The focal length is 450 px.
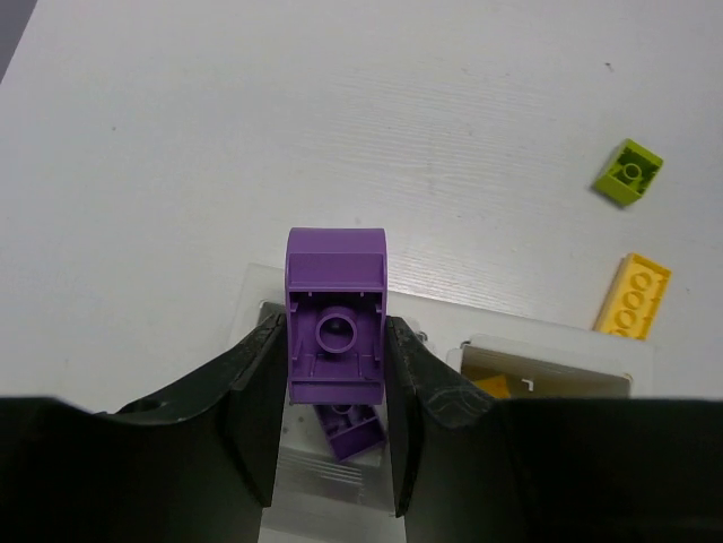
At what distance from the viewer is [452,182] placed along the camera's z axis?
353mm

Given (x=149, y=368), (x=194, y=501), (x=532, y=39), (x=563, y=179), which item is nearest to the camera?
(x=194, y=501)

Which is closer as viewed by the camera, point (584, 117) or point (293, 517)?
point (293, 517)

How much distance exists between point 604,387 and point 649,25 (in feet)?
1.180

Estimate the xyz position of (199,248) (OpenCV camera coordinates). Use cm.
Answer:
(-11.8, -2.1, 33.9)

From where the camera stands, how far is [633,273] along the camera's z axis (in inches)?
12.96

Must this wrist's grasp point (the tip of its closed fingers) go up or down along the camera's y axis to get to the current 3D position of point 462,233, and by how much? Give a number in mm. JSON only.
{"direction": "up", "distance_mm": 49}

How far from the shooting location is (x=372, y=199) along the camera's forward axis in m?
0.349

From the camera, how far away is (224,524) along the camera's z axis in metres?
0.077

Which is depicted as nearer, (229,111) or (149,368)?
(149,368)

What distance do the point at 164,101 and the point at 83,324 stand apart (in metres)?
0.192

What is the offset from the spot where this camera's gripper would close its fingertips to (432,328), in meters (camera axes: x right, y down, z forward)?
(0.040, 0.007, 0.047)

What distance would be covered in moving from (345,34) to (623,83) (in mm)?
243

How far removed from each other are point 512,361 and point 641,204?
227 millimetres

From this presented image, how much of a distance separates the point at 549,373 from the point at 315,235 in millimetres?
148

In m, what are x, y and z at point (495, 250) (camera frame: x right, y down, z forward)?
(0.109, -0.019, 0.340)

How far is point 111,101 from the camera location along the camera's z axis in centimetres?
36.9

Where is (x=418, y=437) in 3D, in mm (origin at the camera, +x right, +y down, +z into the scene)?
(11, 26, 72)

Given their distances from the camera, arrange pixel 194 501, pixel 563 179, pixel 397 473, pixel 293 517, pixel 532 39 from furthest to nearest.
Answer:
pixel 532 39 → pixel 563 179 → pixel 293 517 → pixel 397 473 → pixel 194 501

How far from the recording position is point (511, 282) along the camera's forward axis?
335mm

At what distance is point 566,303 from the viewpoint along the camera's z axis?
331mm

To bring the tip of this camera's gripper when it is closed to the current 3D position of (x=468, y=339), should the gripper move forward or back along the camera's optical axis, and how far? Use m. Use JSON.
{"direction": "forward", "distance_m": 0.046}

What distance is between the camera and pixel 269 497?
11.2cm

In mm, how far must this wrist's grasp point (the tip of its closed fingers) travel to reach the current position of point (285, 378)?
25

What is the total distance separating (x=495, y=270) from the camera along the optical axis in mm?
336

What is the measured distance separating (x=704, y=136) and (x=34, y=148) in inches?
21.76
